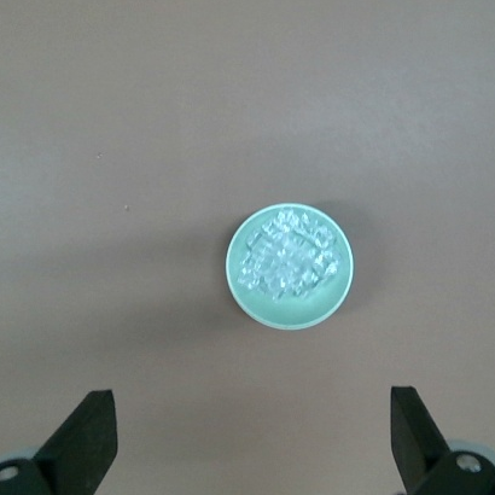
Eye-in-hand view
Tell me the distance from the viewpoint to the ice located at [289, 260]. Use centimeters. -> about 51.8 cm
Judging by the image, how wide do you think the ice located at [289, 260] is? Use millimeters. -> about 104 mm
